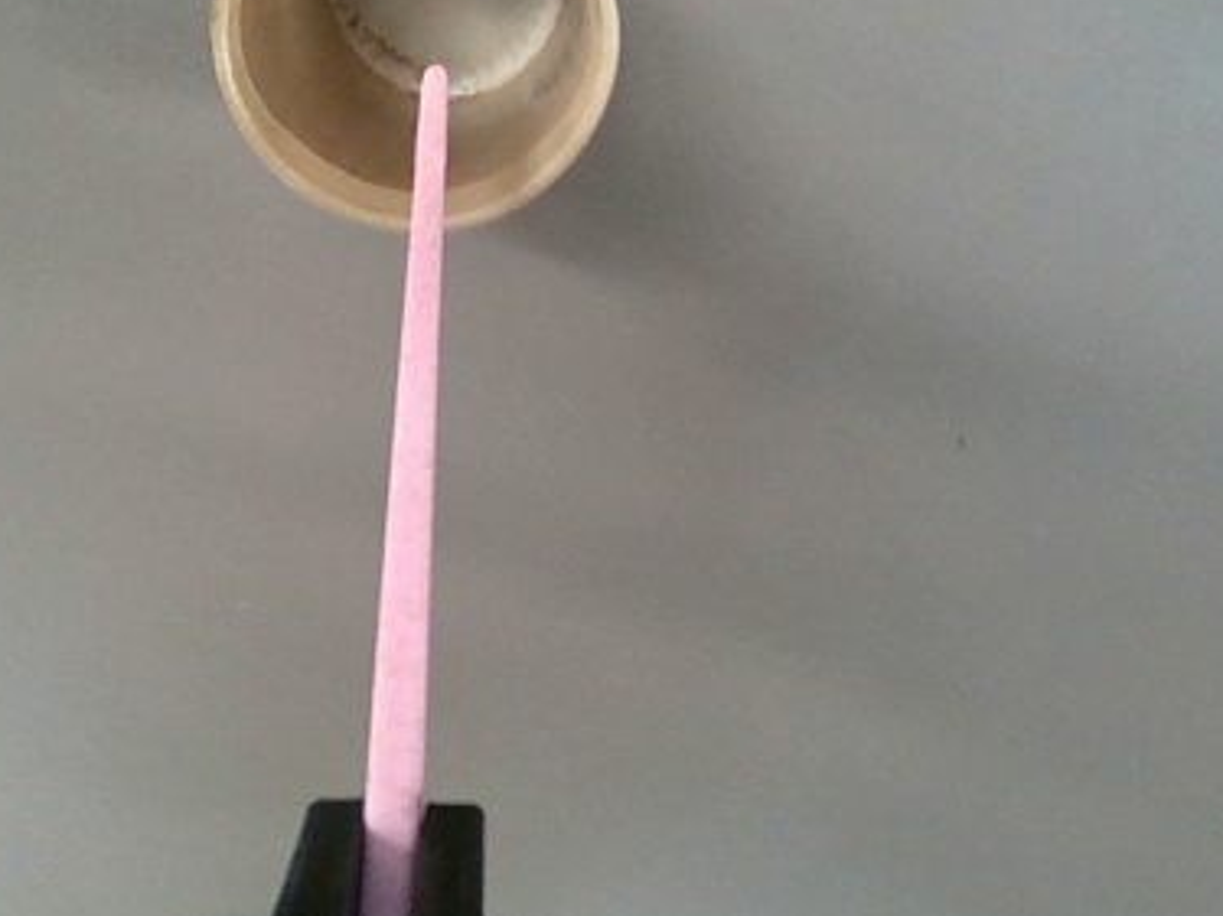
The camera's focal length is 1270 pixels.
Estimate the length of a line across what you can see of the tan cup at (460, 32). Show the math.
True size ≈ 8.3 cm
Endpoints: (213, 32), (618, 32)
Apparent size = 618 - 213 = 405 px
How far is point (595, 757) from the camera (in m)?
0.500
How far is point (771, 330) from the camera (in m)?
0.422
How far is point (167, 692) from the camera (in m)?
0.490
